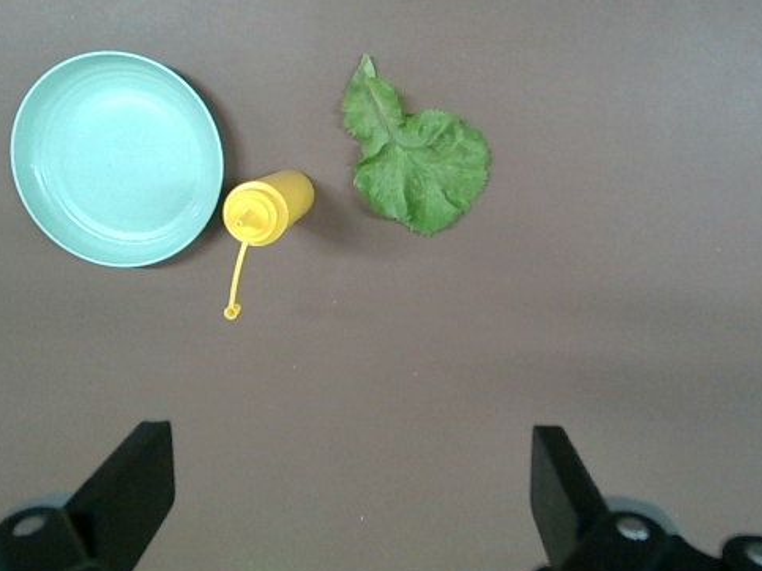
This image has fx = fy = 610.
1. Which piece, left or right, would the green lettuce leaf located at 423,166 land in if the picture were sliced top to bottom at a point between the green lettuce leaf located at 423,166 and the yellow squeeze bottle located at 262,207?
right
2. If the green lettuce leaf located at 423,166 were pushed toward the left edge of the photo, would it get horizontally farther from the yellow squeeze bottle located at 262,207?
no
